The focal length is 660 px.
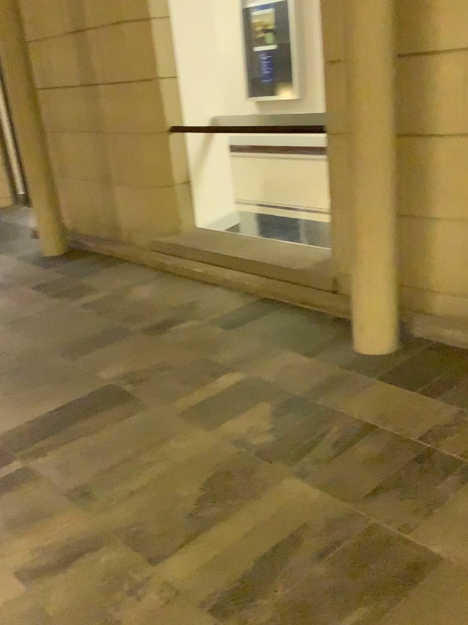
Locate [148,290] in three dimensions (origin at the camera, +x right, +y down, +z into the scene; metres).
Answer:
(-0.58, -0.15, 4.43)

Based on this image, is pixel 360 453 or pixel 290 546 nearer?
pixel 290 546

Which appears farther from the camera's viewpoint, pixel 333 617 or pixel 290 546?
pixel 290 546

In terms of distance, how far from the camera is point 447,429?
2.50m

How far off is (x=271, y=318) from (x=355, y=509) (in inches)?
68.8

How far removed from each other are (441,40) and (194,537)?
2422 millimetres

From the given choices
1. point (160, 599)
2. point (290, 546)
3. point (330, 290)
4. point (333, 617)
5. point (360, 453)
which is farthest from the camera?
point (330, 290)

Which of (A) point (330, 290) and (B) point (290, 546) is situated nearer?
(B) point (290, 546)

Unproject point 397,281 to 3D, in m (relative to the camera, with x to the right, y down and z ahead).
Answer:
(0.87, -0.17, 3.51)

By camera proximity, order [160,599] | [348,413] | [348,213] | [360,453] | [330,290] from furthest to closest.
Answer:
[330,290] → [348,213] → [348,413] → [360,453] → [160,599]

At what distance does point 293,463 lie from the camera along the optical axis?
240cm

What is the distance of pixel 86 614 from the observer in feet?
6.01

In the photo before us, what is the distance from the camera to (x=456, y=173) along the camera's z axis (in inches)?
125

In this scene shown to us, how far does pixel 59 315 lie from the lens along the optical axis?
4130 mm

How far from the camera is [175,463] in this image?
8.12ft

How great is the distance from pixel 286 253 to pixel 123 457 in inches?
87.2

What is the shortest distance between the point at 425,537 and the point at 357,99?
1737mm

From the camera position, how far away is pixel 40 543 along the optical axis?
6.97 ft

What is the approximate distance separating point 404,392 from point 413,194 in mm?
1116

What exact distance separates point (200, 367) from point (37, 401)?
791 mm

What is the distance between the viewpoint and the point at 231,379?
3.07 meters

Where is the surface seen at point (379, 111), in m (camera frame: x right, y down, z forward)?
(0.61, -0.84, 2.76)

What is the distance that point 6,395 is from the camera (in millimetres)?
3163
